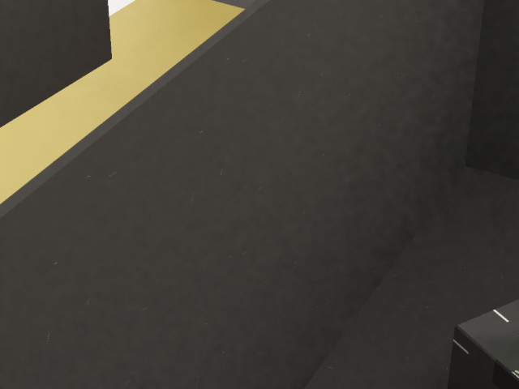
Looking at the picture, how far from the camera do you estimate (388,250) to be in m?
0.648

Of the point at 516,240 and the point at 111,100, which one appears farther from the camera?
the point at 111,100

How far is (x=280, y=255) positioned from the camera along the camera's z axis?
1.670 ft

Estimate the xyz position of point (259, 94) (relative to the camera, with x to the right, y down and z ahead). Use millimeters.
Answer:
(0, -36, 446)

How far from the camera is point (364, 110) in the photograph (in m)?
0.555

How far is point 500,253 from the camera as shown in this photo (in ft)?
2.212

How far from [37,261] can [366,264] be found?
0.991 feet

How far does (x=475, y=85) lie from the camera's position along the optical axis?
28.26 inches

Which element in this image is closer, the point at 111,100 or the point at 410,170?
the point at 410,170

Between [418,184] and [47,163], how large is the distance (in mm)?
235

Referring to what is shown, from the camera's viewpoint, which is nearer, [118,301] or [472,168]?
[118,301]

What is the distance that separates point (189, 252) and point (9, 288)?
0.106 metres

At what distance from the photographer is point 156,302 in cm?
41.6

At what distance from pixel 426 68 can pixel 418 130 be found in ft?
0.113

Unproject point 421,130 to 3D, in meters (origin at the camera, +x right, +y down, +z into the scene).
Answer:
(0.085, -0.034, 0.644)

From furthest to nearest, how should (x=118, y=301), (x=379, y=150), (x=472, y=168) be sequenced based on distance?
(x=472, y=168) → (x=379, y=150) → (x=118, y=301)

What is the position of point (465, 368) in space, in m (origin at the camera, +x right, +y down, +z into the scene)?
(0.090, 0.076, 0.537)

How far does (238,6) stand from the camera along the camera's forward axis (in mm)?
978

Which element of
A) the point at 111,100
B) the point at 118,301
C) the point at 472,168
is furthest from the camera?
the point at 111,100

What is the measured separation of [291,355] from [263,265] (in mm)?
75

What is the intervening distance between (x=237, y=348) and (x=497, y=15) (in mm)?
292

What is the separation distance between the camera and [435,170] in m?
0.690

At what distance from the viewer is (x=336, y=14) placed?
1.617ft
